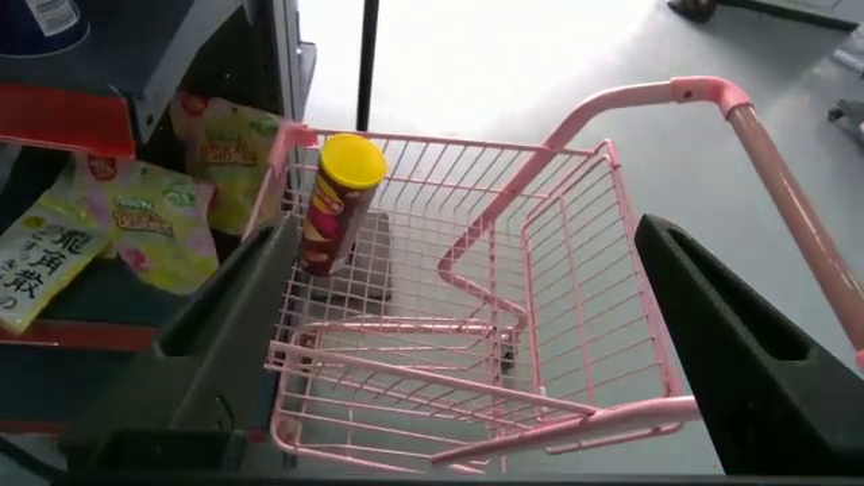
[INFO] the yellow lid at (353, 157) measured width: 69 mm
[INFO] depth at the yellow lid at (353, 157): 463 mm
